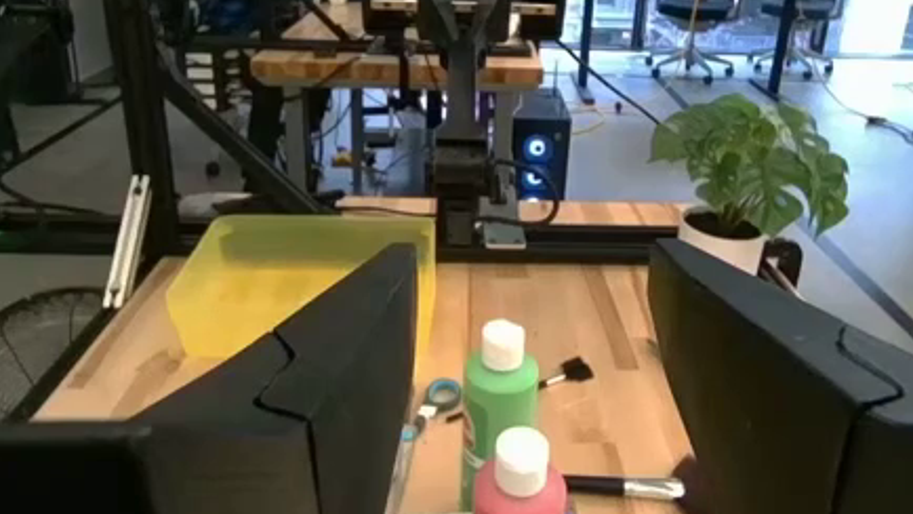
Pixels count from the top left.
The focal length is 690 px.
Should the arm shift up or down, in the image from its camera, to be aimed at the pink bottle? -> down
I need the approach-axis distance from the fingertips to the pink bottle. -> about 17.0 centimeters
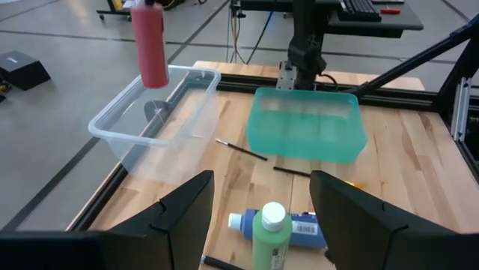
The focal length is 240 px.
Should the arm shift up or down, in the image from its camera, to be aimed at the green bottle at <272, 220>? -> down
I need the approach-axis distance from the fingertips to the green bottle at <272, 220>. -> about 12.8 centimeters
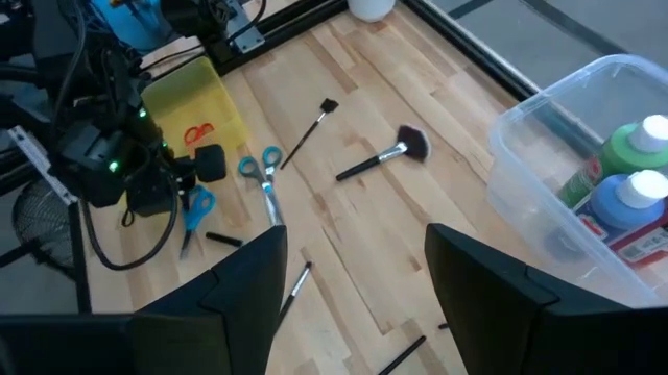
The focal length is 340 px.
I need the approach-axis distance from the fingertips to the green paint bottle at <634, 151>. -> about 21.1 centimeters
